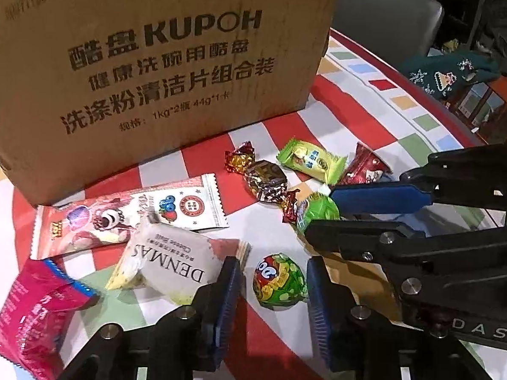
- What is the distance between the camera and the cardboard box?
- 3.6 in
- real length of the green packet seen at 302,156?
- 1.7 in
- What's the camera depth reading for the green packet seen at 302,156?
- 6.8 in
